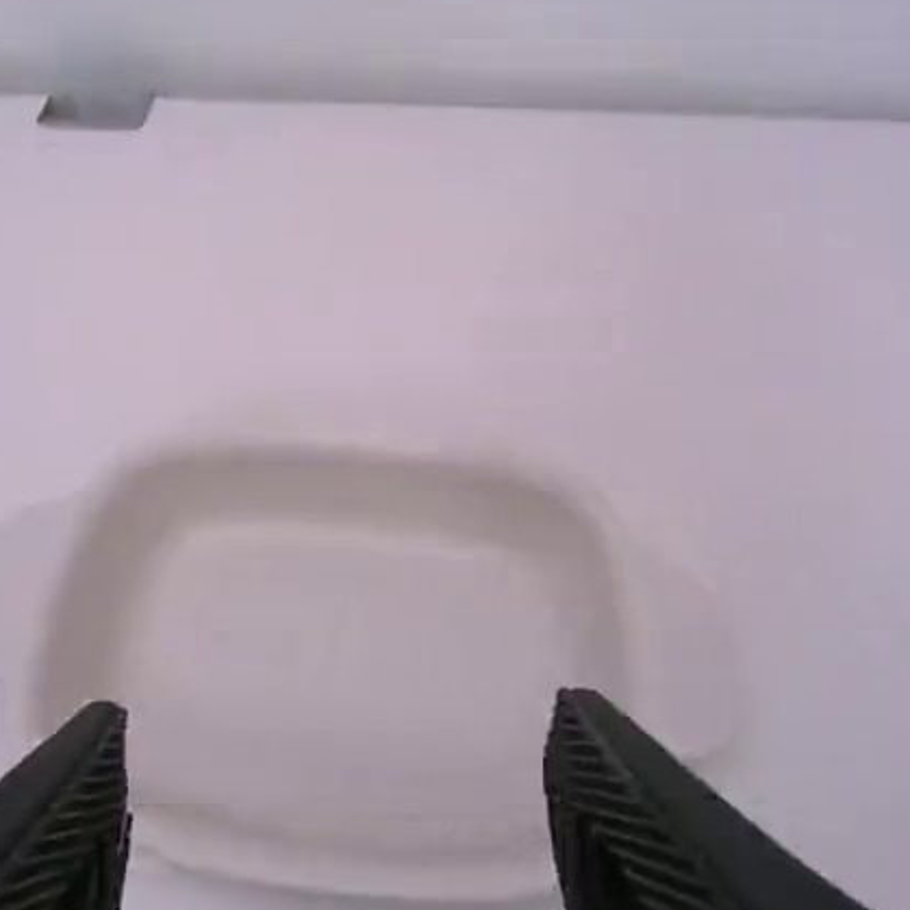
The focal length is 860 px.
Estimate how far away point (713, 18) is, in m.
0.45
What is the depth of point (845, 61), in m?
0.46
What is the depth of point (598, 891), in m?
0.09
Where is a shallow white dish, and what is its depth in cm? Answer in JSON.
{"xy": [337, 637], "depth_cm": 30.4}
